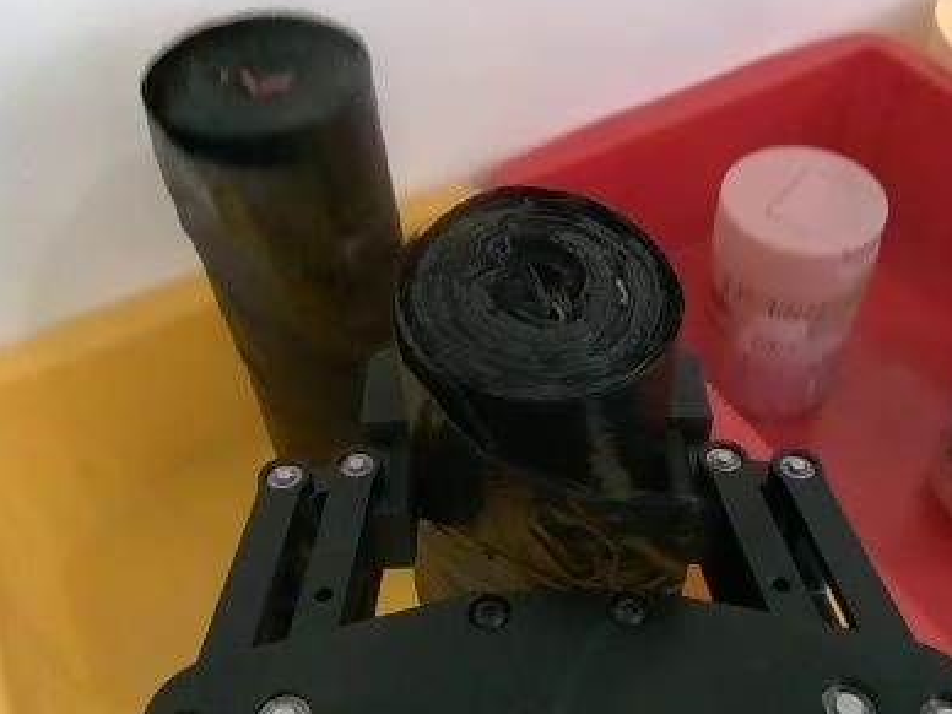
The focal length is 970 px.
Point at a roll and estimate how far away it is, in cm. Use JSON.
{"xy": [266, 128], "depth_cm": 19.1}
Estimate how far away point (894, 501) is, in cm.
31.8
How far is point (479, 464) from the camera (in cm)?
14.0
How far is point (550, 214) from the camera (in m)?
0.153
